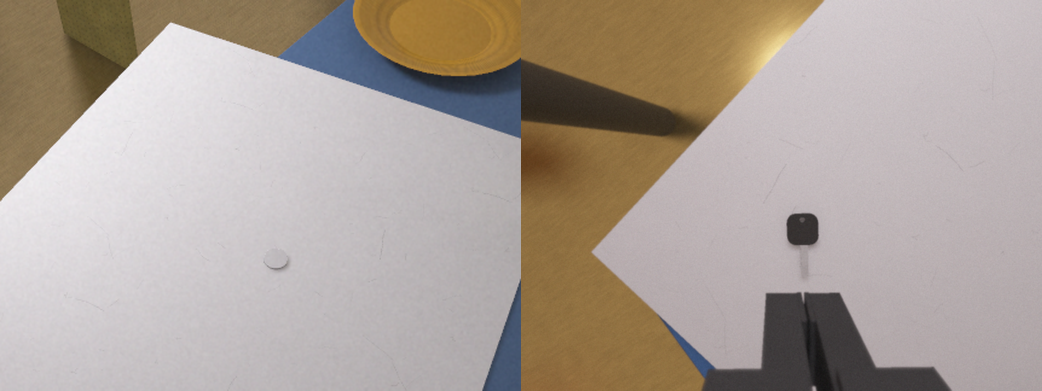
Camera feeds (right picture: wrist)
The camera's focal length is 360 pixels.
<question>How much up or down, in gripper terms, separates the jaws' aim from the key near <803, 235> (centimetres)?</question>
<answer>About 0.5cm up.</answer>
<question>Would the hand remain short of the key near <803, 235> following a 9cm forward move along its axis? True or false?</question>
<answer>True.</answer>
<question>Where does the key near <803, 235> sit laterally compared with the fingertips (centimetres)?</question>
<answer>Estimate: 1.0cm to the right.</answer>
